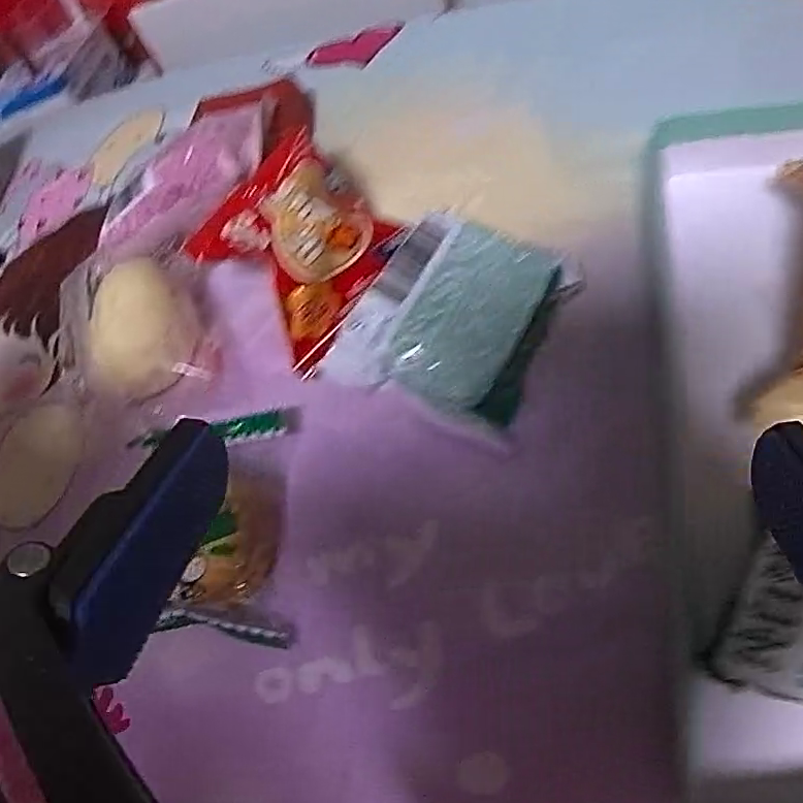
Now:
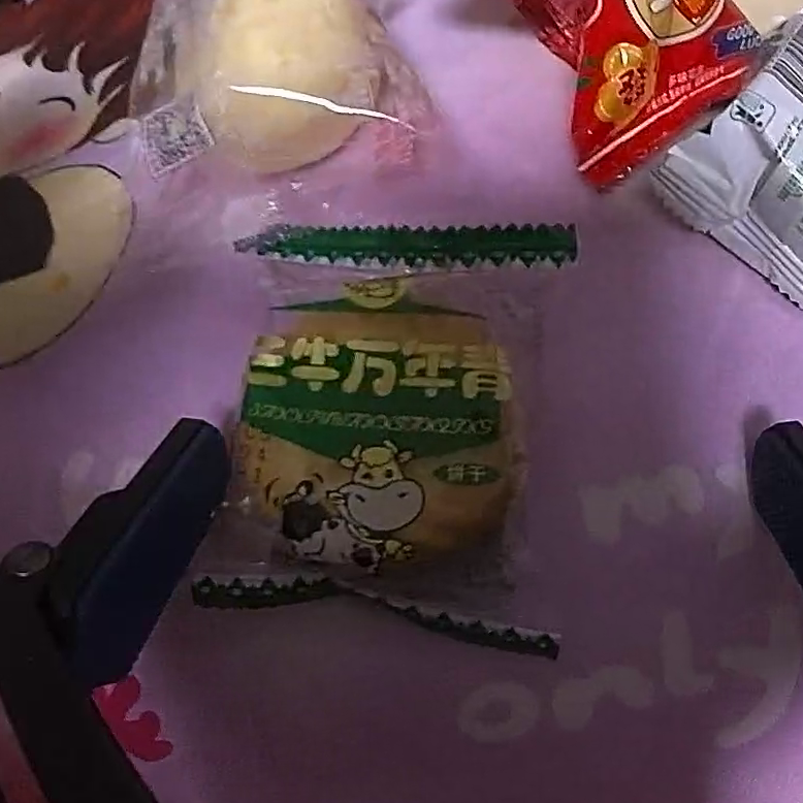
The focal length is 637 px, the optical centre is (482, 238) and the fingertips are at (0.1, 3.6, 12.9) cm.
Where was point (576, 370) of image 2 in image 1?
[304, 489]
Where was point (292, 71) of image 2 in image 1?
[131, 345]
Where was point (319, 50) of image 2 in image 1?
[143, 327]
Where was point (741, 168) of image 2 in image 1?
[363, 357]
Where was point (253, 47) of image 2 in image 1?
[109, 334]
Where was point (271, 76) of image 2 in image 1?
[121, 351]
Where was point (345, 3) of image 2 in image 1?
[155, 290]
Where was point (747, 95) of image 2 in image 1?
[354, 312]
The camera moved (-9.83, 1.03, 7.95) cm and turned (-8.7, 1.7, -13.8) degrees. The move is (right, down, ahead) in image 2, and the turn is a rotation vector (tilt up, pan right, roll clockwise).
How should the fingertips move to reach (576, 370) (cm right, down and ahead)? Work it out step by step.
Match in image 1: (304, 489)
Lens distortion: too large to triangulate
Estimated depth ≈ 12.1 cm
Right of the camera = (x - centre x) * depth / focal length = (576 - 482) * 12.1 / 637 = 1.8 cm
Down from the camera = (y - centre y) * depth / focal length = (370 - 238) * 12.1 / 637 = 2.5 cm
Offset = (right, down, depth) - fingertips = (1.8, 2.5, 12.1) - (0.1, 3.6, 12.9) = (1.7, -1.1, -0.8) cm
Between the fingers? maybe
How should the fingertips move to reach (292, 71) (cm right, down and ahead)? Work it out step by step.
Match in image 1: (131, 345)
Lens distortion: too large to triangulate
Estimated depth ≈ 12.6 cm
Right of the camera ≈ -4.0 cm
Down from the camera ≈ -3.5 cm
Offset = (right, down, depth) - fingertips = (-4.0, -3.5, 12.6) - (0.1, 3.6, 12.9) = (-4.1, -7.1, -0.3) cm
Between the fingers? no
